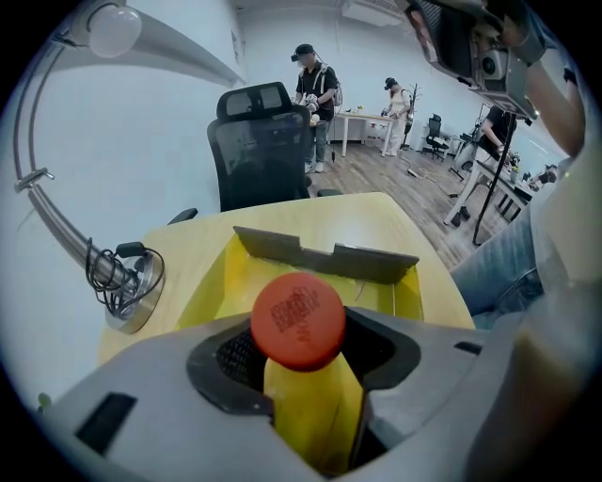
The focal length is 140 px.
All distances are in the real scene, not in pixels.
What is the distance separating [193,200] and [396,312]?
1094mm

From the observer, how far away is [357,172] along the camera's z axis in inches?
72.11

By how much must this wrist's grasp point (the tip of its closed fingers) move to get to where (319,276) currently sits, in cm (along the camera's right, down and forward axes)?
(1.4, -0.6, 6.8)

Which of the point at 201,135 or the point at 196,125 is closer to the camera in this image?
the point at 196,125

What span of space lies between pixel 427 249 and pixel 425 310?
0.325 feet

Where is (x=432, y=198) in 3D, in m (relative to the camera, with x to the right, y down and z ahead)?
(1.630, -0.513, 1.373)

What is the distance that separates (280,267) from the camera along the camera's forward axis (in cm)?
19.2

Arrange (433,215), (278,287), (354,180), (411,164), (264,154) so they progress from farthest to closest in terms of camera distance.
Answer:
(411,164) → (354,180) → (433,215) → (264,154) → (278,287)

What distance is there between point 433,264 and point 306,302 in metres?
0.213

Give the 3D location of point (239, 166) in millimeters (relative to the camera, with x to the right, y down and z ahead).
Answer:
(-319, -373, 645)

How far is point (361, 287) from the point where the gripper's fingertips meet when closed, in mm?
82

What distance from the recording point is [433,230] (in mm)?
1059

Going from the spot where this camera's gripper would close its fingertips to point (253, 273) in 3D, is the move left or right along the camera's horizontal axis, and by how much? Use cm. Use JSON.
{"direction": "left", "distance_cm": 7.6}

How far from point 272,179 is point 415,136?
4.168 metres

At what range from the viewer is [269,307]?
0.066m

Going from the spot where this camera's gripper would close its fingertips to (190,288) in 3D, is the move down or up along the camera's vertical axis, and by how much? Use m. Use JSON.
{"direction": "down", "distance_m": 0.022}

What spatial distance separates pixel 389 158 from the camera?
2.189m

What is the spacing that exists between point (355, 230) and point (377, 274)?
93 millimetres

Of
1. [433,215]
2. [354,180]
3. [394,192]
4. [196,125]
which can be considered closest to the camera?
[196,125]

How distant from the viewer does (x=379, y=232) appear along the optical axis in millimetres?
213

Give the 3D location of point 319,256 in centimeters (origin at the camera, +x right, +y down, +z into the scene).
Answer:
(2.0, 2.0, 15.7)

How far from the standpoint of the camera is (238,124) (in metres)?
0.577

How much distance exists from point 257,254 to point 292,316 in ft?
0.494

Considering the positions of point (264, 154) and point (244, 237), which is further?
point (264, 154)

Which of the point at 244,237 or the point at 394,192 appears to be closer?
the point at 244,237

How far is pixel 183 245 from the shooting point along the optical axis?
0.240 metres

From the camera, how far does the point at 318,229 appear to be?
23.1 cm
